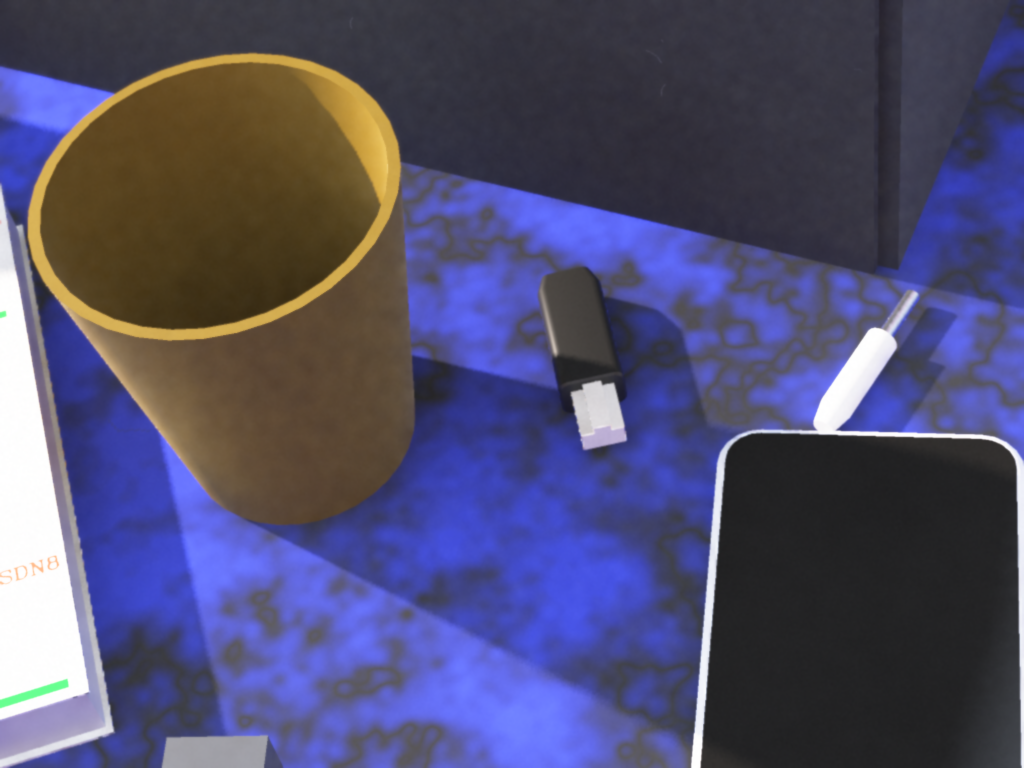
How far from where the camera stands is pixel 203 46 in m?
0.628

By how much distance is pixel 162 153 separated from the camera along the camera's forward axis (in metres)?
0.539

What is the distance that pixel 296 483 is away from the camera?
1.771ft

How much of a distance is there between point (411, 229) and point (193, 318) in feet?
0.254

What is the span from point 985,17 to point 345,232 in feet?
0.654

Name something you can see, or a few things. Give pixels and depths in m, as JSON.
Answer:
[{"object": "cup", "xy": [234, 241], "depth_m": 0.566}]

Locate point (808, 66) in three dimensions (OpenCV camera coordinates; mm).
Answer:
(74, -80, 529)

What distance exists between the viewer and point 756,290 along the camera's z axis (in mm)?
586

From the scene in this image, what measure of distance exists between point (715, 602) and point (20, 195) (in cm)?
26.3

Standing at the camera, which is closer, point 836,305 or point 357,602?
point 357,602

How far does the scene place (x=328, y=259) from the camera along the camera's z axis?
0.569 metres

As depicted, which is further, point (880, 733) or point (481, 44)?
point (481, 44)

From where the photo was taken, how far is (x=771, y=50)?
20.87 inches

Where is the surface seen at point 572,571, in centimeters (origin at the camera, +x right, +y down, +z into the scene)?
(1.5, 4.8, 54.0)

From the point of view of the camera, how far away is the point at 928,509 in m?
0.527

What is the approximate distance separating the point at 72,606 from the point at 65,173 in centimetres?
10.8

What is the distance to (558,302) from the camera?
575 millimetres

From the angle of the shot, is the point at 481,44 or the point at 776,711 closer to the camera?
the point at 776,711
